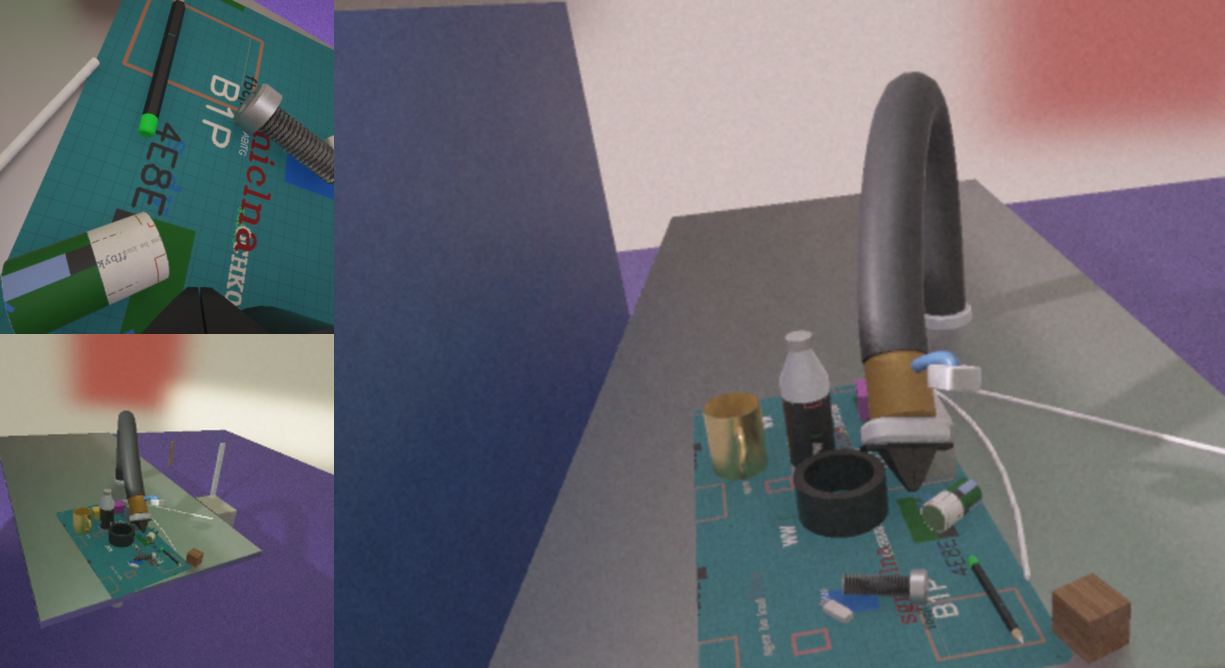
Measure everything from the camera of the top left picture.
From where the picture was taken, the bolt located at column 290, row 135 is about 17 centimetres away.
In this image, the depth of point column 19, row 4 is roughly 17 centimetres.
The camera is separated from point column 84, row 100 by 16 centimetres.
Measured from the camera, the farther of the battery located at column 82, row 275 and the pencil located at column 162, row 69 is the pencil.
Along the camera's viewing axis, point column 21, row 252 is 13 centimetres out.
Point column 139, row 33 sits 18 centimetres from the camera.
From the viewpoint of this photo, point column 26, row 154 is 14 centimetres away.
